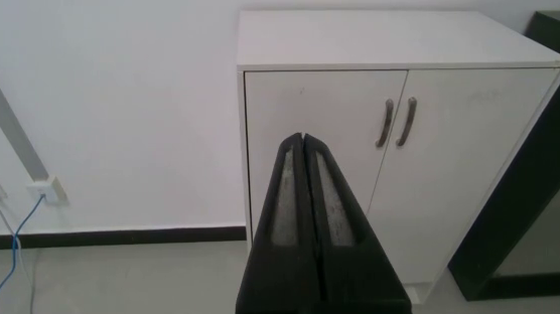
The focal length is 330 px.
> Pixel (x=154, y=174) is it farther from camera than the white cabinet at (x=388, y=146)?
yes
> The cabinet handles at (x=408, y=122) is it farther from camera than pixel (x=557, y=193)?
no
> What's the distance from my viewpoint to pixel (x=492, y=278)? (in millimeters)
approx. 1023 millimeters
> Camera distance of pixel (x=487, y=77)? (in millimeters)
approx. 548 millimeters
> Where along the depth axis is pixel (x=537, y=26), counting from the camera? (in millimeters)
approx. 769 millimeters
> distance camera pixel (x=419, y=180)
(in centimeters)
approx. 70.1 centimeters
